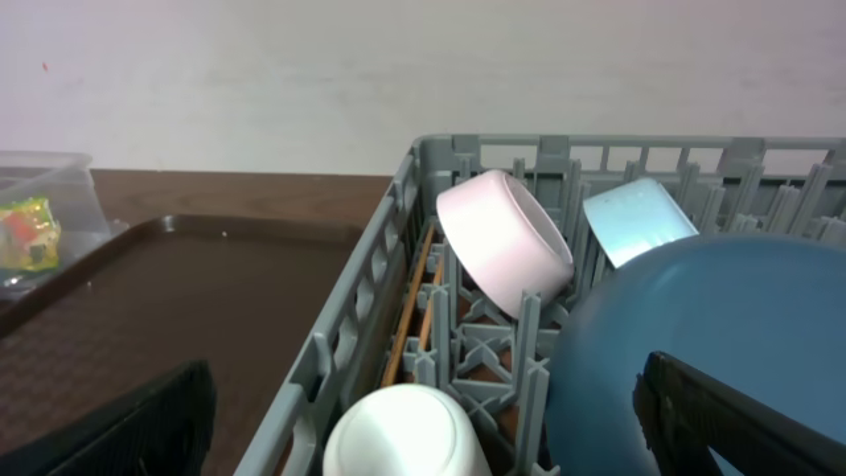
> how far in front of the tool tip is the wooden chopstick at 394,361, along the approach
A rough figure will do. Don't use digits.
seven inches
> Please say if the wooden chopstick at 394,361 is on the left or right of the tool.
left
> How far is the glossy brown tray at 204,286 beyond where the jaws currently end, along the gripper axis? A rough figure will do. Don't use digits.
eleven inches
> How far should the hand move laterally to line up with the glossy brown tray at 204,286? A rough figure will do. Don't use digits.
left by eight inches
